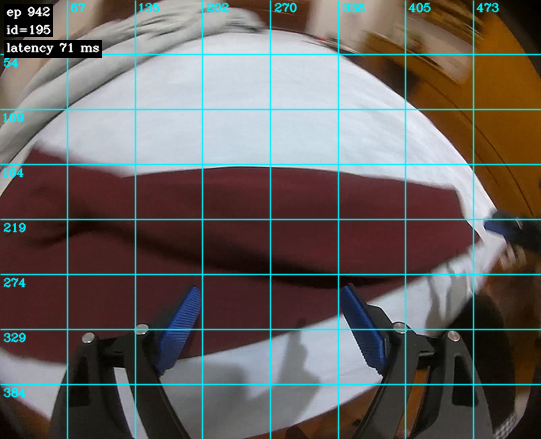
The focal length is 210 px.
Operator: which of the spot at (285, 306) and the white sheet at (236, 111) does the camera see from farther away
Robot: The white sheet at (236, 111).
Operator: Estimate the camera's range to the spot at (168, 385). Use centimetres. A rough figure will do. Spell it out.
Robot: Twelve centimetres.
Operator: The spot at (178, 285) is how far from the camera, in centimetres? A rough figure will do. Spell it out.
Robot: Sixteen centimetres.
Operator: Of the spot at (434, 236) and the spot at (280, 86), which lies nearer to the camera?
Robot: The spot at (434, 236).
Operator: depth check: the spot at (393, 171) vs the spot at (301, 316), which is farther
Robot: The spot at (393, 171).
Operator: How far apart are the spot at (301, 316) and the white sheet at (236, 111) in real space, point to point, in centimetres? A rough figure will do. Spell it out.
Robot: Thirty-three centimetres.
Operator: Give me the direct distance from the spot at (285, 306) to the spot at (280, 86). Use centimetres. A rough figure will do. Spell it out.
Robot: Forty-seven centimetres.
